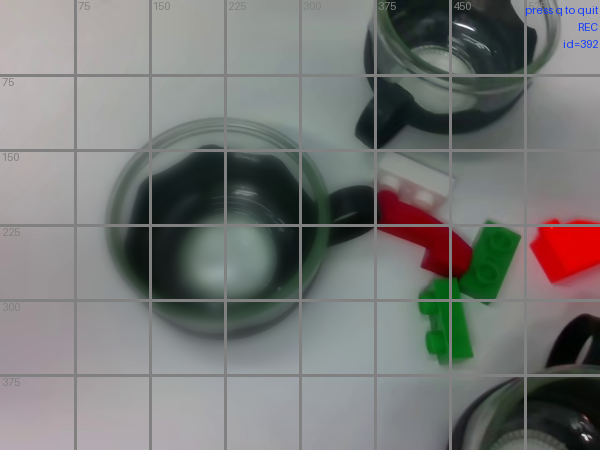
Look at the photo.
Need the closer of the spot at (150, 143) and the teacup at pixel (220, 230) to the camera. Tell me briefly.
The closer one is the spot at (150, 143).
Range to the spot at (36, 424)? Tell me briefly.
I'd say 21.4 cm.
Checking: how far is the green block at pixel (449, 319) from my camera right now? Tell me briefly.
About 22.6 cm from the camera.
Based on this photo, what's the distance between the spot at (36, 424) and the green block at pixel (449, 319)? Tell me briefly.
About 16.2 cm, straight-line.
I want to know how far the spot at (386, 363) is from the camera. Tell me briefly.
About 22.9 cm.
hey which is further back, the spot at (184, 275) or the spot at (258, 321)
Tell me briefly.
It's the spot at (184, 275).
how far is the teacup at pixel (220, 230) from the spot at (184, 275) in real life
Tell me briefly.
I get 2.5 cm.
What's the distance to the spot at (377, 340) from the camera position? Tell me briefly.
23.2 cm or so.
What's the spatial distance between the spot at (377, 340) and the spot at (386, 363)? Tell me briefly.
About 1.0 cm, straight-line.
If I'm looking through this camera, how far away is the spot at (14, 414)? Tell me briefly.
21.5 cm, roughly.
